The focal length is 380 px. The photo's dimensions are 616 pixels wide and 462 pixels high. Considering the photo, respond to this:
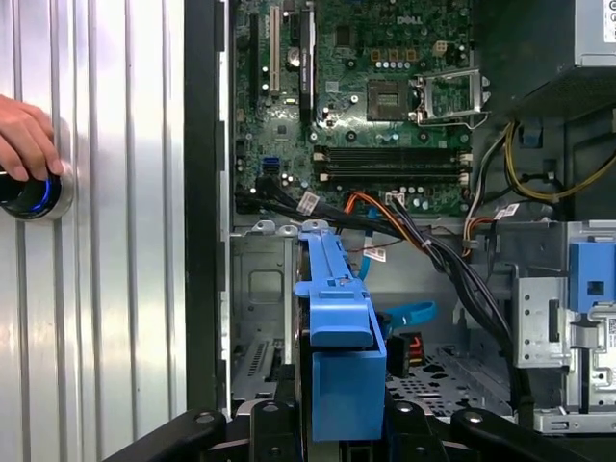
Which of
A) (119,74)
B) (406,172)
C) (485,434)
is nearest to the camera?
(485,434)

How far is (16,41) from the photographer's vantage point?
409mm

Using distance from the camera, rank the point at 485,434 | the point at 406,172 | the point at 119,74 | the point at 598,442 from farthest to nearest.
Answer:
the point at 119,74, the point at 406,172, the point at 598,442, the point at 485,434

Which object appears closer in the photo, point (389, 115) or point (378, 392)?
point (378, 392)

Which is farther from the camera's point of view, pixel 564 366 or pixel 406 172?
pixel 406 172

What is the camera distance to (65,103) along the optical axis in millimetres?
410

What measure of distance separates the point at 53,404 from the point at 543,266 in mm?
496

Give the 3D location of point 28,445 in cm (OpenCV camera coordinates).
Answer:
(-30.1, 22.7, 41.0)

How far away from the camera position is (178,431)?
0.333 feet

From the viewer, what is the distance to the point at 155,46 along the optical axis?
1.349 ft

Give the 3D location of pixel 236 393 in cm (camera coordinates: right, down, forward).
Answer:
(-4.9, 11.1, 26.8)

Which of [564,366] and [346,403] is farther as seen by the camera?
[564,366]

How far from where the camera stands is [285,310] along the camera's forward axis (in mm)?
388

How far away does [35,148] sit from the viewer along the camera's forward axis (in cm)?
35.9

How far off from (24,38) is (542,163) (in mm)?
576

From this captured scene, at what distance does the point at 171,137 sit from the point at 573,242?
1.240ft

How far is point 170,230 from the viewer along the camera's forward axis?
41.3 centimetres

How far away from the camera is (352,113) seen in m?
0.39

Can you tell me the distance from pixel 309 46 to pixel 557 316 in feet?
0.92

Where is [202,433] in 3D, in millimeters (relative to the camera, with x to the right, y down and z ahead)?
(-28, 53, 101)

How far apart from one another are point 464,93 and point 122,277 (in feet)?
1.35

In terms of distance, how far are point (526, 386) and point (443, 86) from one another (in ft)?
0.95

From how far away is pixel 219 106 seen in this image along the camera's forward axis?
0.24 meters
